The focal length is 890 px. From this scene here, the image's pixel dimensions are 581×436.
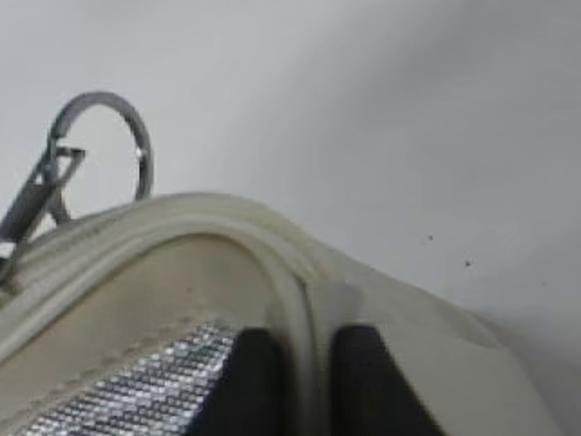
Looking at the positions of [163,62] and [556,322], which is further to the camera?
[163,62]

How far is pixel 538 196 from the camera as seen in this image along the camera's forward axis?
0.242 metres

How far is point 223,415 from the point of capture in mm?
94

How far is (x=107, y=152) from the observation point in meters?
0.325

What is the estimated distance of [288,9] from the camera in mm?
301

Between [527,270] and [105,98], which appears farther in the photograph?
[105,98]

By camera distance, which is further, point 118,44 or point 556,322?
point 118,44

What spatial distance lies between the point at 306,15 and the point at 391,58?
0.124ft

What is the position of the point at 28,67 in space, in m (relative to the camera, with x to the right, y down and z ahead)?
(-0.104, -0.060, 0.357)

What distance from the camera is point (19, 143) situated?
1.144 feet

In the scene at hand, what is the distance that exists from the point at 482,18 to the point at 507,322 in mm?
92

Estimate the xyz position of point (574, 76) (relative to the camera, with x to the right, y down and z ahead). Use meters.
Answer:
(0.079, -0.039, 0.245)

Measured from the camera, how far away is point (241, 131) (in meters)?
0.298

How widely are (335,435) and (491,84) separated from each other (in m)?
0.177

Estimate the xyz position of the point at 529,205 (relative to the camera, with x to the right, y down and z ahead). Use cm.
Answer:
(6.6, -0.3, 24.2)

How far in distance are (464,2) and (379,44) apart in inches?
1.15

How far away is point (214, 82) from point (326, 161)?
5.7 centimetres

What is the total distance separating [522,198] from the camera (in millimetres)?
244

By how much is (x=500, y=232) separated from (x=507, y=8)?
6.8 cm

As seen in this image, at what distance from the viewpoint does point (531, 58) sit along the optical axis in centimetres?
25.3

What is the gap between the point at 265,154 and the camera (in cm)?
29.1
